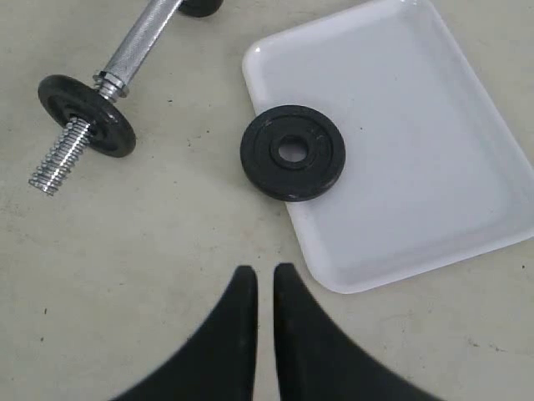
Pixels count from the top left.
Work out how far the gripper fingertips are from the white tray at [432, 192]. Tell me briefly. Something like 10.7 inches.
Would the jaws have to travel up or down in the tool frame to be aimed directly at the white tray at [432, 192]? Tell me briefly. It's down.
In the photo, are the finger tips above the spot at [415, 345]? Yes.
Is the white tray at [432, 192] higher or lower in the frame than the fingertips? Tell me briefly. In the frame, the white tray at [432, 192] appears higher than the fingertips.
